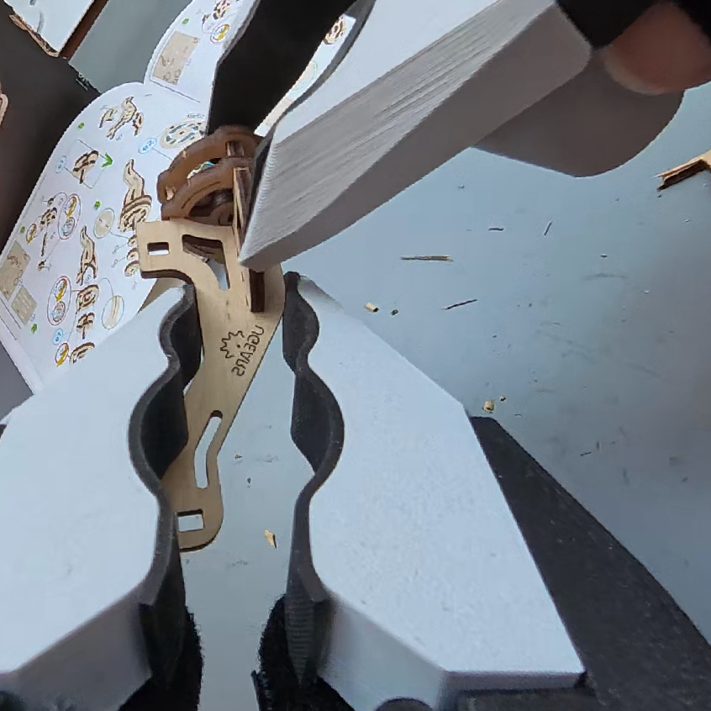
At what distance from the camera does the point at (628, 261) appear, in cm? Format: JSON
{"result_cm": 19.8}
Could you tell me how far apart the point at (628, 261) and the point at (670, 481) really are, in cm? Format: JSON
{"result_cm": 6.1}
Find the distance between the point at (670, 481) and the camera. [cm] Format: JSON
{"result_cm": 17.1}
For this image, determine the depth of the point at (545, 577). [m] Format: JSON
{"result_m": 0.077}
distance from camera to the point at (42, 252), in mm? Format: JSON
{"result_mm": 321}
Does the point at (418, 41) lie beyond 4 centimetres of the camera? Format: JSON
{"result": true}
